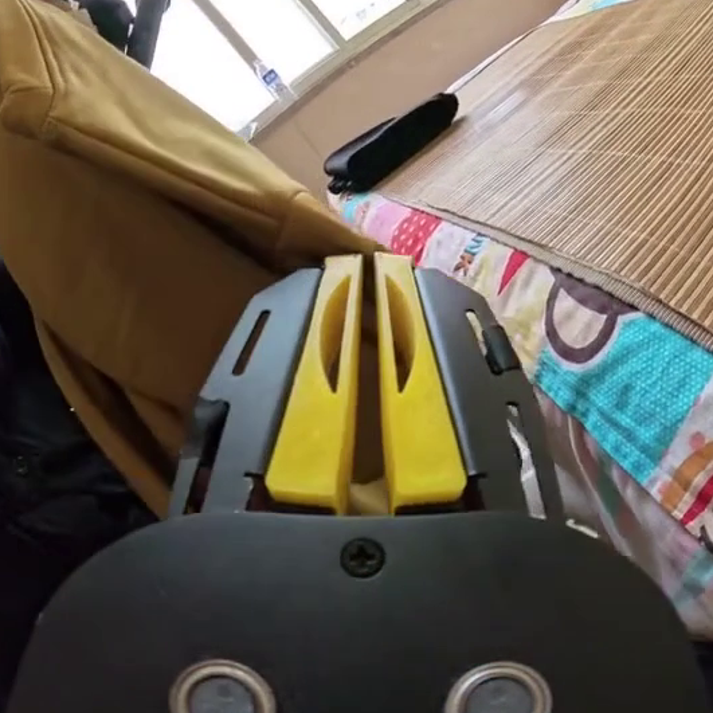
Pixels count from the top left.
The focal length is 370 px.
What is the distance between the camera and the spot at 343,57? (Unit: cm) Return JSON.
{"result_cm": 156.6}

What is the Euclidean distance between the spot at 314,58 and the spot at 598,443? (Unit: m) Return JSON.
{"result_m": 2.247}

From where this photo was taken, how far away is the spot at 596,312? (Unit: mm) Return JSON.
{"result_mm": 270}

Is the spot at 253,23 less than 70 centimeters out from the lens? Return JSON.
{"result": false}

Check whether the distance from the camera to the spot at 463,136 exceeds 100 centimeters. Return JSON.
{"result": false}

